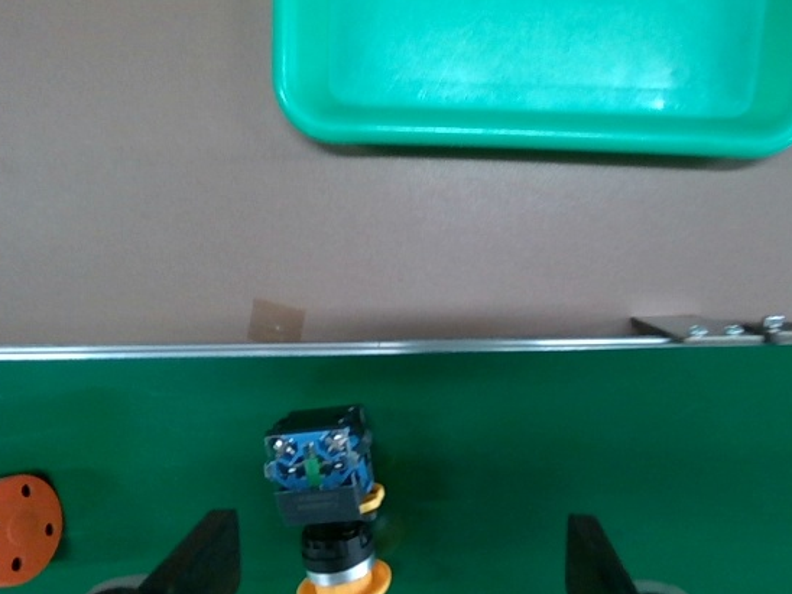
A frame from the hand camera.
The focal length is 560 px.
Do we move right or left to line up with the button seen at (325, 508)?
left

How far forward, along the gripper's axis, is the button seen at (325, 508) from the tips of the jaws? No need to be exact.
44 millimetres

